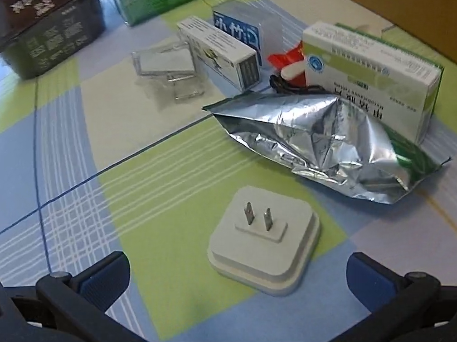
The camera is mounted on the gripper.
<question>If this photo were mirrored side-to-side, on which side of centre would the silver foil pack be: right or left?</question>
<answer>left</answer>
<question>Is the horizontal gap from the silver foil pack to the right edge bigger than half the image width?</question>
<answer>no</answer>
